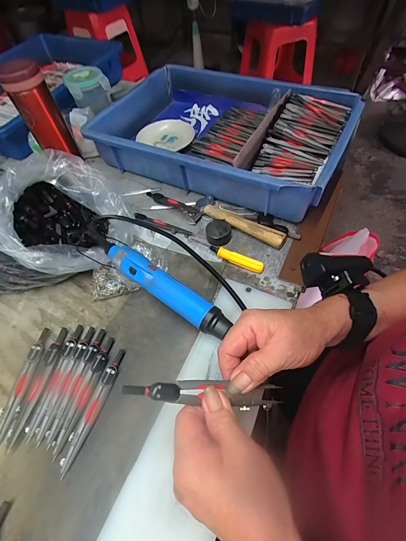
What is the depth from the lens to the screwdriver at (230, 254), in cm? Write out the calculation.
Edge pixels: (187, 239), (264, 268)
Actual size across the line of sight ≈ 12.1 cm
Size in the image = √((264 - 187)² + (268 - 239)²) = 82 px
Focal length ≈ 280 px
Distance from the camera = focal length · actual size / size in the image = 280 · 12.1 / 82 = 41.3 cm
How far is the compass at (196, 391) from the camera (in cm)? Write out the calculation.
Edge pixels: (121, 388), (278, 395)
Actual size across the line of sight ≈ 12.7 cm
Size in the image = √((278 - 121)² + (395 - 388)²) = 157 px
Distance from the camera = focal length · actual size / size in the image = 280 · 12.7 / 157 = 22.6 cm
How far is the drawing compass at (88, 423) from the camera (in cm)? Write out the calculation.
Edge pixels: (123, 349), (60, 475)
Actual size across the line of sight ≈ 15.6 cm
Size in the image = √((123 - 60)² + (475 - 349)²) = 141 px
Distance from the camera = focal length · actual size / size in the image = 280 · 15.6 / 141 = 31.0 cm
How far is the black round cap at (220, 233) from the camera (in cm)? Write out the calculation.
Edge pixels: (218, 219), (218, 246)
Actual size across the line of sight ≈ 4.2 cm
Size in the image = 246 - 219 = 27 px
Distance from the camera = focal length · actual size / size in the image = 280 · 4.2 / 27 = 43.6 cm
